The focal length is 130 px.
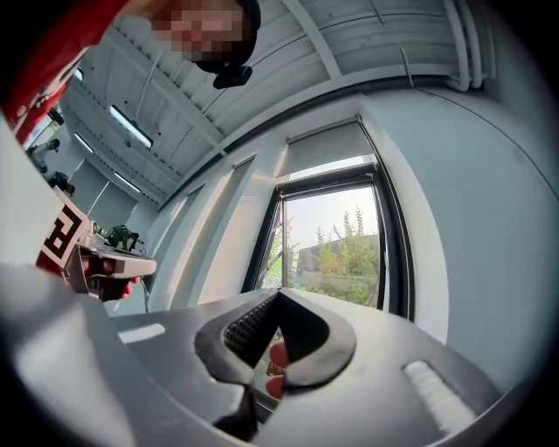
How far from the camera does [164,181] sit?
121.18 inches

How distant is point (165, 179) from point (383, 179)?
4.545 metres

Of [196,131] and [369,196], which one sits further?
[196,131]

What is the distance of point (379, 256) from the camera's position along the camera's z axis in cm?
63.2

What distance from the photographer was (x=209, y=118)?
5.013 feet

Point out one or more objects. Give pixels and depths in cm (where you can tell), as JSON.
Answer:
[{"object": "grey panel", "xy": [327, 147], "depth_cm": 93.5}, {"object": "window", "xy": [336, 249]}]

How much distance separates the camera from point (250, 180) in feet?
2.591

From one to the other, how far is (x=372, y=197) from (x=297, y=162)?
2.057ft

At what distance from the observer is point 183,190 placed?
9.705 feet

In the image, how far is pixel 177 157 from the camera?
2350 millimetres

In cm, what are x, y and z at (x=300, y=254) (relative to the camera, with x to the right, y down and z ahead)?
(17.1, 21.8, 93.2)

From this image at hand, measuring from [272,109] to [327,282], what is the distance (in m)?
1.680

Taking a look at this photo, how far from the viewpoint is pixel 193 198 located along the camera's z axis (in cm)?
239.5

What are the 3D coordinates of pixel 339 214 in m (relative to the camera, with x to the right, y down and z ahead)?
(0.415, -0.065, 0.836)

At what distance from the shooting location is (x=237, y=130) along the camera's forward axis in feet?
4.788

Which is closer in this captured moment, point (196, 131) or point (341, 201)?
point (341, 201)

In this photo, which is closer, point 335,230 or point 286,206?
point 335,230

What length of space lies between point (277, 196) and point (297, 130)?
80.7cm
